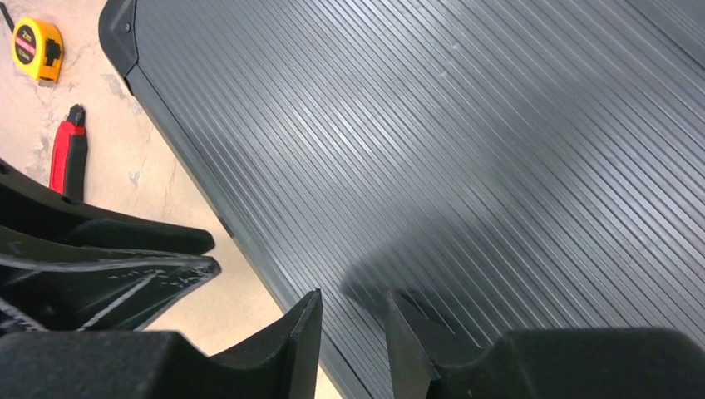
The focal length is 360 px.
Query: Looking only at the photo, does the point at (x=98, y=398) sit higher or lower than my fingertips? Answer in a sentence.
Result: In the photo, the point at (x=98, y=398) appears lower than the fingertips.
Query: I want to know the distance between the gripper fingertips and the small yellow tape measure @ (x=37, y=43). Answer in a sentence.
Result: Distance from the claw tips to the small yellow tape measure @ (x=37, y=43) is estimated at 44.4 centimetres.
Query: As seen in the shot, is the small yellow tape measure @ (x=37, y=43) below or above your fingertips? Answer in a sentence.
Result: In the shot, the small yellow tape measure @ (x=37, y=43) is above the fingertips.
